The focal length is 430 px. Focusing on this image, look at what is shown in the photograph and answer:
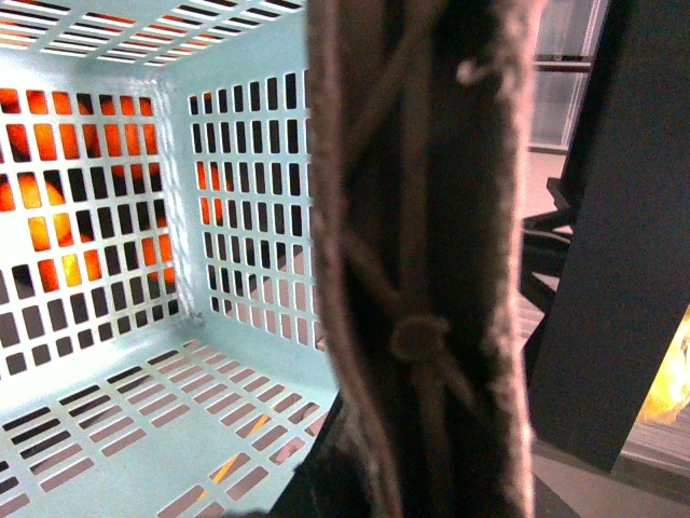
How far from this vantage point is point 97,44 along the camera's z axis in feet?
0.81

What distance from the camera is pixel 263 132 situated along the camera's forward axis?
0.27m

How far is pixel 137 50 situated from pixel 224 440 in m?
0.23

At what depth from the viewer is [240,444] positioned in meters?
0.25

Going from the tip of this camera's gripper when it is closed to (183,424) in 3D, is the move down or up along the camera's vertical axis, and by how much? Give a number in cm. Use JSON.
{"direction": "down", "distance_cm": 7.7}

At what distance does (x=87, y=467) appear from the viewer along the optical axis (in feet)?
0.76

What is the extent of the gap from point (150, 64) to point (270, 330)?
199 millimetres

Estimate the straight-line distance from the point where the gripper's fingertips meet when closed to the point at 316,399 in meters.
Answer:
0.20

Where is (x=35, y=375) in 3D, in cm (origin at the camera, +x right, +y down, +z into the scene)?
(-20.1, 7.2, 27.6)

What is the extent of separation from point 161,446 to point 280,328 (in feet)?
0.35

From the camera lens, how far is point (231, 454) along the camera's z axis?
0.24 m

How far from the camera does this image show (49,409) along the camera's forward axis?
10.78 inches

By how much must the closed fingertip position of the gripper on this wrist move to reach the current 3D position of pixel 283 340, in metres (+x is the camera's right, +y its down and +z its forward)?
(-0.053, 0.034, 0.210)

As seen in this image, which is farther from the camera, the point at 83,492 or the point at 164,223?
the point at 164,223

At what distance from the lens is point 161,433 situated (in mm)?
255

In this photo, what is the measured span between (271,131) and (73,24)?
0.12m

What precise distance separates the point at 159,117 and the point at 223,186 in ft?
0.22

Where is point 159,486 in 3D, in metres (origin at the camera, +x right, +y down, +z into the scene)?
(-0.096, 0.115, 0.222)

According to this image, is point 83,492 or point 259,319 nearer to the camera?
point 83,492

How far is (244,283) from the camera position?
1.051ft

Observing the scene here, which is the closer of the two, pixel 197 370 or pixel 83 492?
pixel 83 492

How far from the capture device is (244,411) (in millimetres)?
274

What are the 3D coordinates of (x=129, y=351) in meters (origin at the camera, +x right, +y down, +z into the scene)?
(-0.163, 0.066, 0.325)

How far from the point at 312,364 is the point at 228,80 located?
0.20 meters
